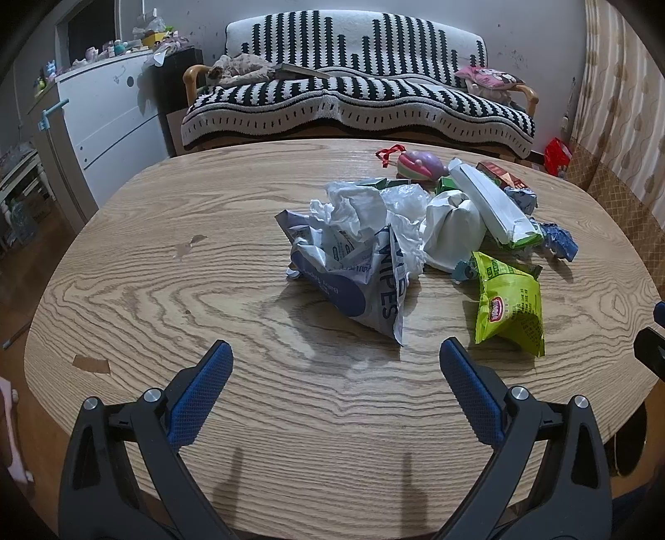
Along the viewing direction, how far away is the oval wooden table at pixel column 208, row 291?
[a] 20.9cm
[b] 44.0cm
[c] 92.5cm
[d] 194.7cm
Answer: a
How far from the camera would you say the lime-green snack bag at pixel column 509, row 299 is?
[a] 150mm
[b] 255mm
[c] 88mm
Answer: a
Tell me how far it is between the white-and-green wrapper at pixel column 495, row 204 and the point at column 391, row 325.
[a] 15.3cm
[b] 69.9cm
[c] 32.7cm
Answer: a
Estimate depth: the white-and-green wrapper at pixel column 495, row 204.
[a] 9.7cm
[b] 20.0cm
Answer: b
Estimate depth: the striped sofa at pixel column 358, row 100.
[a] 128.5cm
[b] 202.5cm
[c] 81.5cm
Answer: c
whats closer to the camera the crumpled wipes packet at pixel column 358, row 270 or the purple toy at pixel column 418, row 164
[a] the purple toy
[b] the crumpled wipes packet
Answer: b
